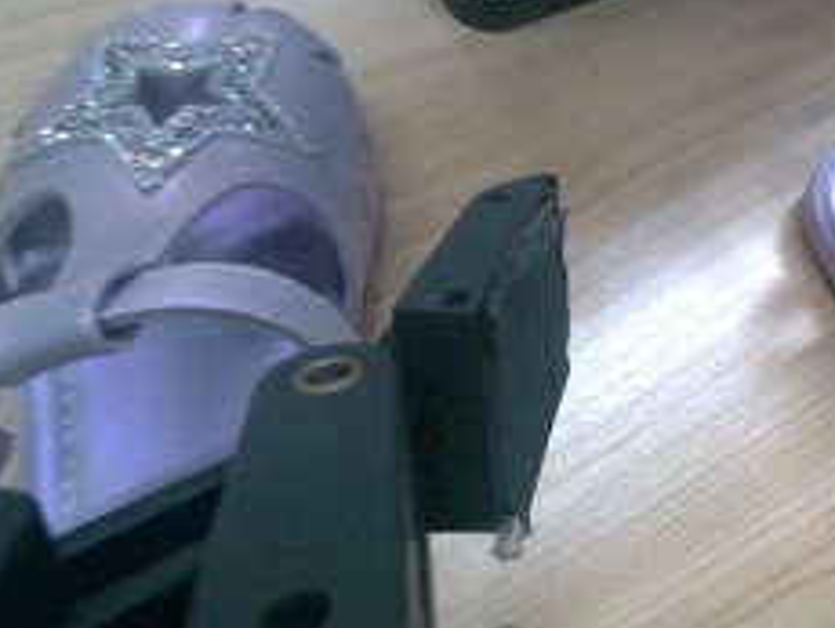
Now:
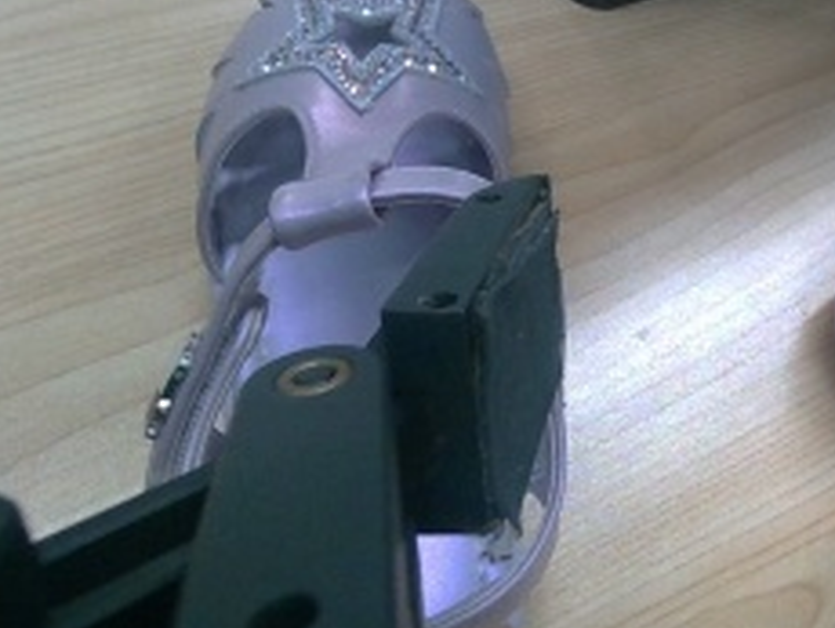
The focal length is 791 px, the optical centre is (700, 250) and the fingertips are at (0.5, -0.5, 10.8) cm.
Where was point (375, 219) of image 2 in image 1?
[107, 343]
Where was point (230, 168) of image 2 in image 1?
[14, 258]
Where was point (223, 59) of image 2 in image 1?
[21, 125]
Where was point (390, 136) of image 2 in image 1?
[175, 222]
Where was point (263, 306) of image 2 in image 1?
out of view
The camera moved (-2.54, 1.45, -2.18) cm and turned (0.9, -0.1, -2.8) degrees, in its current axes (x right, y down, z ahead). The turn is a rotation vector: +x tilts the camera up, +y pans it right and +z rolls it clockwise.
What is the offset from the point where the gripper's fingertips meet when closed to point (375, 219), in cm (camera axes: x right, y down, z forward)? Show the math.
In image 1: (107, 343)
Lens distortion: small
With the camera's turn undone = (107, 343) rotated by (-0.9, 0.1, 2.8) degrees = (104, 326)
Parallax in x = 104 - 375 = -271 px
Pixels from centre = 104 - 700 = -596 px
Depth = (focal length * move right - pixels from centre * move ahead) / parallax = (791 * (-2.54) - (-596) * (-2.18)) / (-271) = (-2009.14 - 1299.28) / (-271) = -3308.42 / (-271) = 12.2 cm
Right of the camera = (x - centre x) * depth / focal length = (375 - 700) * 12.2 / 791 = -5.0 cm
Down from the camera = (y - centre y) * depth / focal length = (219 - 250) * 12.2 / 791 = -0.5 cm
Offset = (right, down, depth) - fingertips = (-5.0, -0.5, 12.2) - (0.5, -0.5, 10.8) = (-5.5, 0.0, 1.4) cm
Between the fingers? no
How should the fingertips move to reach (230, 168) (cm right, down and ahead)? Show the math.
In image 1: (14, 258)
Lens distortion: small
With the camera's turn undone = (14, 258) rotated by (-0.9, 0.1, 2.8) degrees = (17, 237)
Parallax in x = 17 - 230 = -213 px
Pixels from centre = 17 - 700 = -683 px
Depth = (focal length * move right - pixels from centre * move ahead) / parallax = (791 * (-2.54) - (-683) * (-2.18)) / (-213) = (-2009.14 - 1488.94) / (-213) = -3498.08 / (-213) = 16.4 cm
Right of the camera = (x - centre x) * depth / focal length = (230 - 700) * 16.4 / 791 = -9.7 cm
Down from the camera = (y - centre y) * depth / focal length = (168 - 250) * 16.4 / 791 = -1.7 cm
Offset = (right, down, depth) - fingertips = (-9.7, -1.7, 16.4) - (0.5, -0.5, 10.8) = (-10.2, -1.2, 5.6) cm
Between the fingers? no
